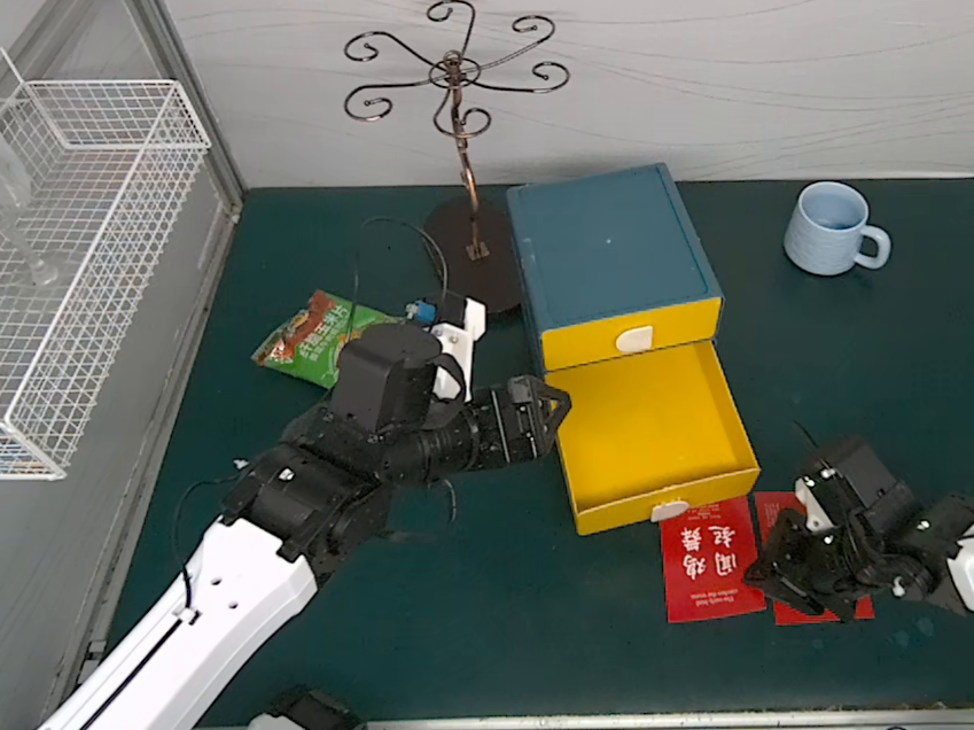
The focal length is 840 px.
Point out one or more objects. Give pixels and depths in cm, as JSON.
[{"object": "teal drawer cabinet", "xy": [617, 245], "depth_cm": 87.9}, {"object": "bronze mug tree stand", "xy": [460, 235], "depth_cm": 108.1}]
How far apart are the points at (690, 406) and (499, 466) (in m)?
0.316
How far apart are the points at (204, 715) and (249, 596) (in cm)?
7.0
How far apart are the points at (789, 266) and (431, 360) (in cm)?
69.3
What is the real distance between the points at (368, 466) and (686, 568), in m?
0.436
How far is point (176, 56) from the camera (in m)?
1.057
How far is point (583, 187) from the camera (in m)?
0.928
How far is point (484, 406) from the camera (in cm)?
66.0
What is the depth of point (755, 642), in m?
0.839
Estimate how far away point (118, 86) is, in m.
0.772
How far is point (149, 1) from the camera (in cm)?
99.1
